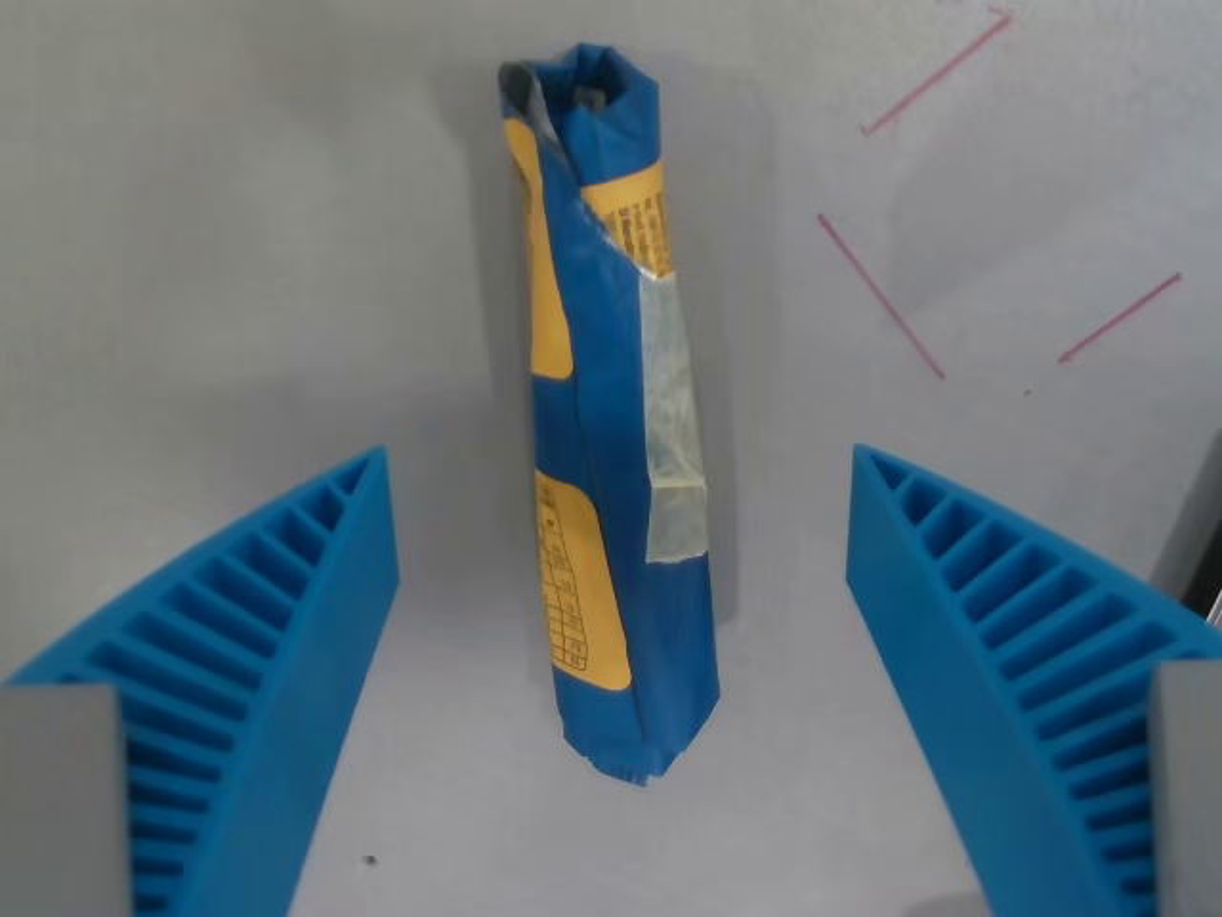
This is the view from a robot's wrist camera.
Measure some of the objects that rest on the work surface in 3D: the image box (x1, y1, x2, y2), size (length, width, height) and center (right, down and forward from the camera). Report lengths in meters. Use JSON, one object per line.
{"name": "rolled blue plastic wrapper", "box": [498, 46, 720, 785], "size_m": [0.150, 0.034, 0.037], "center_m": [0.001, -0.002, 0.234]}

